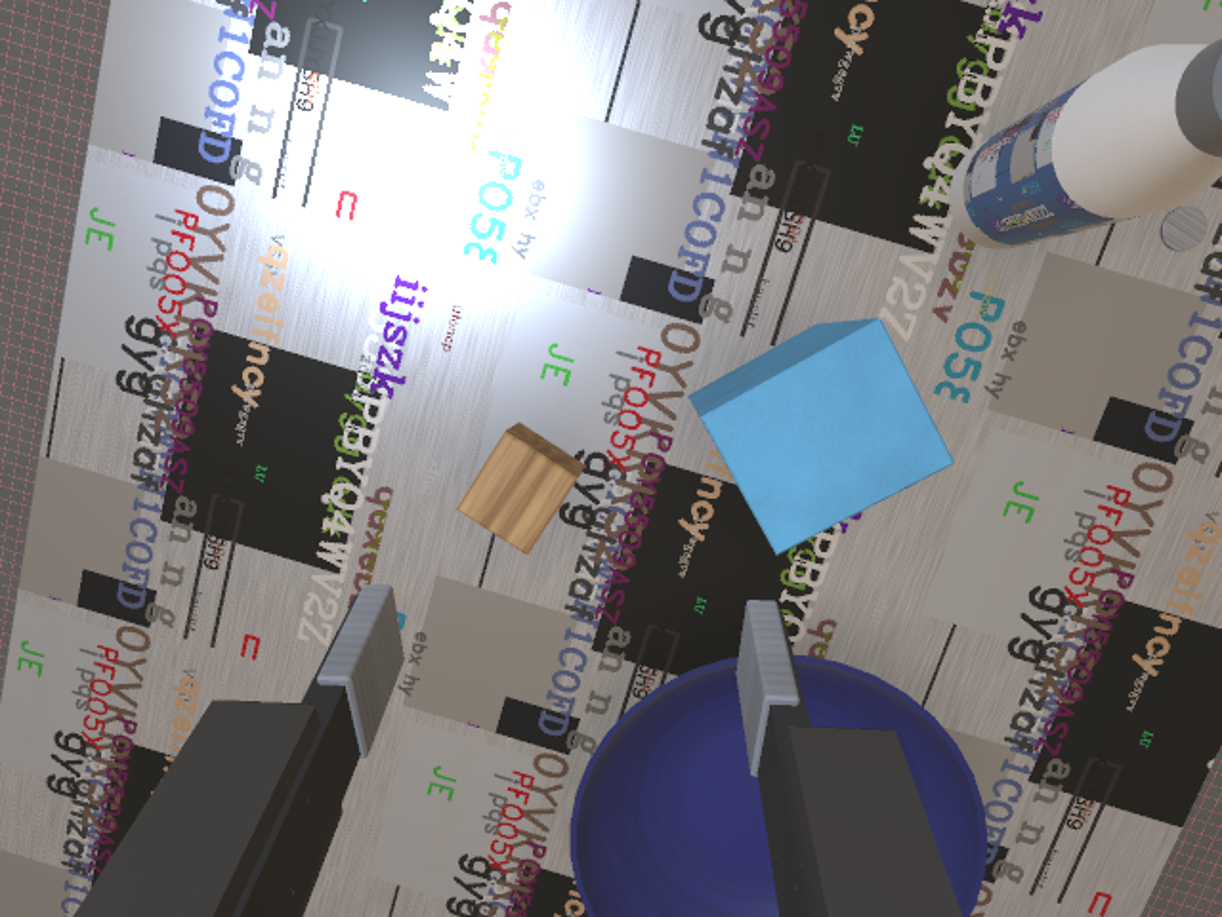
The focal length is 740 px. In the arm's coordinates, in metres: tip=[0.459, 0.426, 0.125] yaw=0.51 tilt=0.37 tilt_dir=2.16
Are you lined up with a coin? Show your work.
Coin: pixel (1184, 228)
Spot straight below the gripper: (618, 461)
Gap right in the image ≈ 0.236 m
Gap up in the image ≈ 0.110 m
Image right, in the arm's axes = (cos(yaw), sin(yaw)) = (cos(0.51), sin(0.51)) = (0.873, 0.488)
Image up, in the arm's axes = (-sin(yaw), cos(yaw)) = (-0.488, 0.873)
Move = gap right × image right + gap up × image up = 0.236 × (0.873, 0.488) + 0.110 × (-0.488, 0.873) = (0.152, 0.211) m
Target = tip + move = (0.459, 0.426) + (0.152, 0.211) = (0.611, 0.637) m
Length of the move = √(0.152² + 0.211²) = 0.260 m
Lined up (within 0.02 m)? 0.260 ≥ 0.02, so no
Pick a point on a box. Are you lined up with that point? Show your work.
Box: pixel (821, 428)
Spot straight below the gripper: (618, 461)
Gap right in the image ≈ 0.070 m
Gap up in the image ≈ 0.029 m
Image right, in the arm's axes = (cos(yaw), sin(yaw)) = (cos(0.51), sin(0.51)) = (0.873, 0.488)
Image up, in the arm's axes = (-sin(yaw), cos(yaw)) = (-0.488, 0.873)
Move = gap right × image right + gap up × image up = 0.070 × (0.873, 0.488) + 0.029 × (-0.488, 0.873) = (0.047, 0.059) m
Target = tip + move = (0.459, 0.426) + (0.047, 0.059) = (0.506, 0.485) m
Length of the move = √(0.047² + 0.059²) = 0.075 m
Lined up (within 0.02 m)? 0.075 ≥ 0.02, so no
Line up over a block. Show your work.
Block: pixel (520, 488)
Spot straight below the gripper: (618, 461)
Gap right in the image ≈ -0.040 m
Gap up in the image ≈ -0.008 m
Image right, in the arm's axes = (cos(yaw), sin(yaw)) = (cos(0.51), sin(0.51)) = (0.873, 0.488)
Image up, in the arm's axes = (-sin(yaw), cos(yaw)) = (-0.488, 0.873)
Move = gap right × image right + gap up × image up = -0.040 × (0.873, 0.488) + (-0.008) × (-0.488, 0.873) = (-0.031, -0.027) m
Target = tip + move = (0.459, 0.426) + (-0.031, -0.027) = (0.428, 0.399) m
Length of the move = √((-0.031)² + (-0.027)²) = 0.041 m
Lined up before moving (within 0.02 m)? 0.041 ≥ 0.02, so no
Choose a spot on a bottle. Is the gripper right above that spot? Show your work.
Bottle: pixel (1098, 151)
Spot straight below the gripper: (618, 461)
Gap right in the image ≈ 0.142 m
Gap up in the image ≈ 0.114 m
Image right, in the arm's axes = (cos(yaw), sin(yaw)) = (cos(0.51), sin(0.51)) = (0.873, 0.488)
Image up, in the arm's axes = (-sin(yaw), cos(yaw)) = (-0.488, 0.873)
Move = gap right × image right + gap up × image up = 0.142 × (0.873, 0.488) + 0.114 × (-0.488, 0.873) = (0.068, 0.169) m
Target = tip + move = (0.459, 0.426) + (0.068, 0.169) = (0.527, 0.595) m
Length of the move = √(0.068² + 0.169²) = 0.182 m
Lined up (within 0.02 m)? 0.182 ≥ 0.02, so no
